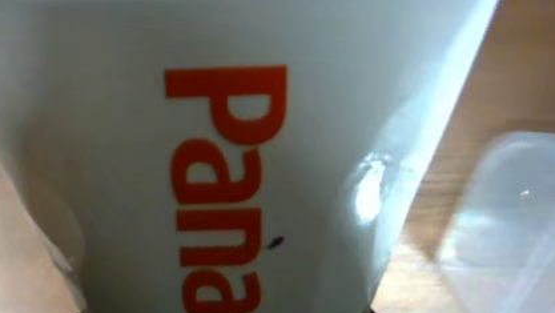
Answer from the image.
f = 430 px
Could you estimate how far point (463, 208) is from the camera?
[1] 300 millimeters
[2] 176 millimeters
1
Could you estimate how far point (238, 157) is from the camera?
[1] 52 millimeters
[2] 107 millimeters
1
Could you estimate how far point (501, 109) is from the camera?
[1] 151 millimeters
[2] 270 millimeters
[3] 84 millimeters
2
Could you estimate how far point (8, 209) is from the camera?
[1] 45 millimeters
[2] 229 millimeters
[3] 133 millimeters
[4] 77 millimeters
2
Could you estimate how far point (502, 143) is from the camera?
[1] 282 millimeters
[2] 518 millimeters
1
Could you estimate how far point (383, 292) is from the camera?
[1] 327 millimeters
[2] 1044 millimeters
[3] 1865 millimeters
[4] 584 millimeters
1
